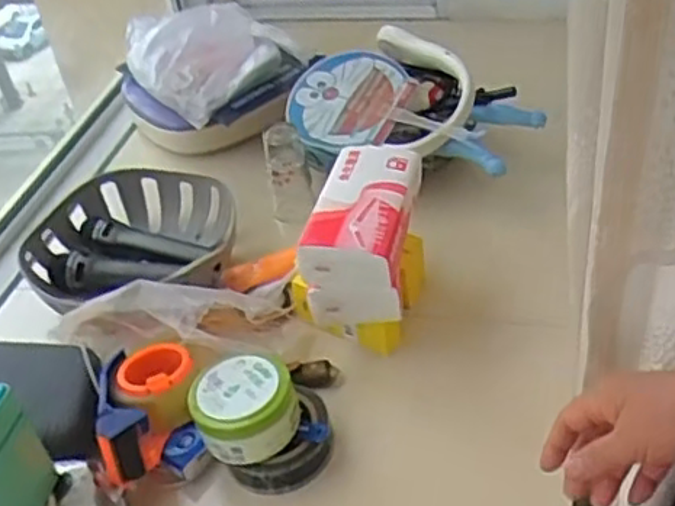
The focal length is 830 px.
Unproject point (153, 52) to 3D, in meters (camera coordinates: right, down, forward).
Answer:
(-0.276, -0.301, 1.243)

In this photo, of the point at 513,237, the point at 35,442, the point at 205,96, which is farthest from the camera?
the point at 205,96

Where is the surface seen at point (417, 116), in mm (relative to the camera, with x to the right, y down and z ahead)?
(102, -174, 1045)

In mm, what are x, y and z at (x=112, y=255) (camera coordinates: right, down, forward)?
(-276, 3, 1022)

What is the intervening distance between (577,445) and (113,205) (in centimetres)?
74.8

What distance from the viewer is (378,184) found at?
0.84 metres

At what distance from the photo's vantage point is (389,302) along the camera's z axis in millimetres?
812

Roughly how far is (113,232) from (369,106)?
36.4 centimetres

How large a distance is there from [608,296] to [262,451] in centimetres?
33.8

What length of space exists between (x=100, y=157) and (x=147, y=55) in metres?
0.19

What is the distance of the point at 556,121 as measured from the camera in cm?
104.5

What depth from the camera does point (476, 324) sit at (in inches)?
35.60

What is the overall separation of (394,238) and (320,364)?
16.7 cm

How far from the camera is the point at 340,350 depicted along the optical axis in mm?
888

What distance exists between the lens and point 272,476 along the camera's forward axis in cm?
75.8

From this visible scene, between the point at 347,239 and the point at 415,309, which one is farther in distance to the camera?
the point at 415,309

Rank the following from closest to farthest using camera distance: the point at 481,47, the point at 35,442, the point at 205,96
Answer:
the point at 35,442 < the point at 205,96 < the point at 481,47

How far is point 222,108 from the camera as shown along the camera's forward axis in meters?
1.18

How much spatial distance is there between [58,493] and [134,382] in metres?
0.12

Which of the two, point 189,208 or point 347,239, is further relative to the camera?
point 189,208

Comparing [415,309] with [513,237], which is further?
[513,237]

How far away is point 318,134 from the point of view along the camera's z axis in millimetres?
1066

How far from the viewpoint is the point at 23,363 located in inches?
32.98
